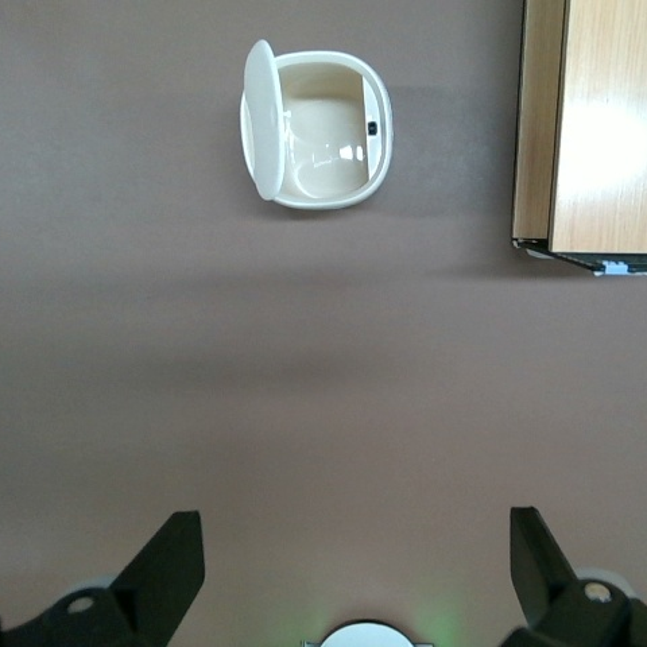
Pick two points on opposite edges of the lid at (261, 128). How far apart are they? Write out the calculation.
Actual span ≈ 12.2 cm
Edges: (257, 42), (266, 200)
Apparent span = √((266 − 257)² + (200 − 42)²) = 158 px
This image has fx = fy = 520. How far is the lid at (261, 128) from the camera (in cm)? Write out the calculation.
Depth = focal length × actual span / apparent span = 520 × 12.2 / 158 = 40.2 cm
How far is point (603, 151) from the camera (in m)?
0.431
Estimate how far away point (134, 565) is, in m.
0.109
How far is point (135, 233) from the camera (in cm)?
60.6
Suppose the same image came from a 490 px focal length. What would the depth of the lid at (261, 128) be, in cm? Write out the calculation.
Depth = focal length × actual span / apparent span = 490 × 12.2 / 158 = 37.8 cm
